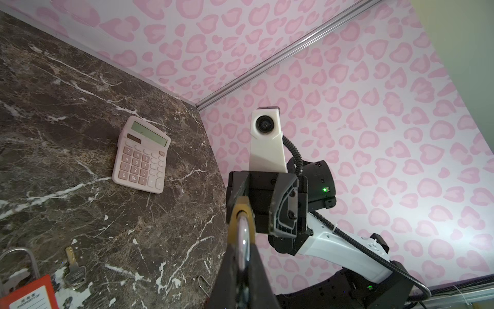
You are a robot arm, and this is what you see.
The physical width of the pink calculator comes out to 11.5 cm.
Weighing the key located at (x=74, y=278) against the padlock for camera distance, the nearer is the padlock.
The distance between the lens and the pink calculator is 38.5 cm.
